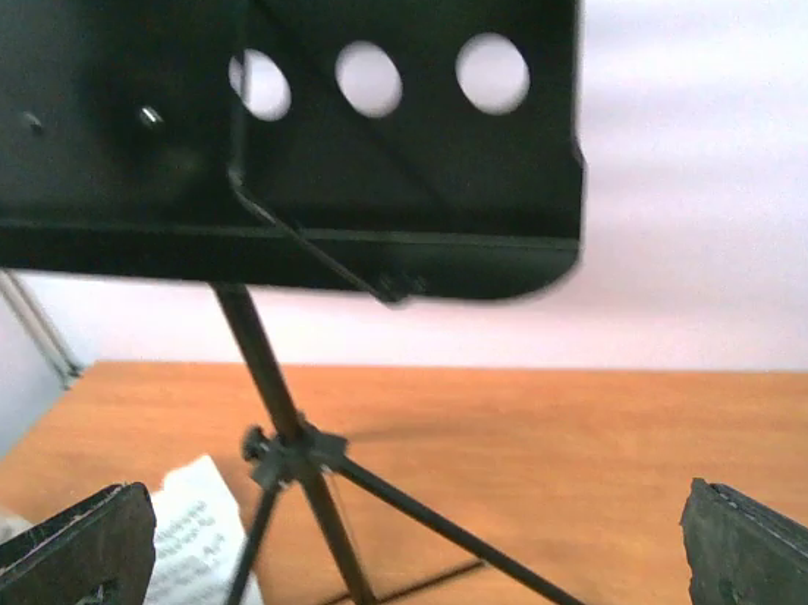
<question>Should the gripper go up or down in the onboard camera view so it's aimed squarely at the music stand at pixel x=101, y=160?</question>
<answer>up</answer>
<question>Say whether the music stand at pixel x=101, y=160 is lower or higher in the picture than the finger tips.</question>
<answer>higher</answer>
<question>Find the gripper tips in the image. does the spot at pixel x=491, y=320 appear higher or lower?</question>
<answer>higher</answer>
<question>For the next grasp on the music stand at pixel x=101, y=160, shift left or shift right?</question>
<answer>left</answer>
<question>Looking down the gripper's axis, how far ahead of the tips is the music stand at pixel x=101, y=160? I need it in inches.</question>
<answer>7.1</answer>
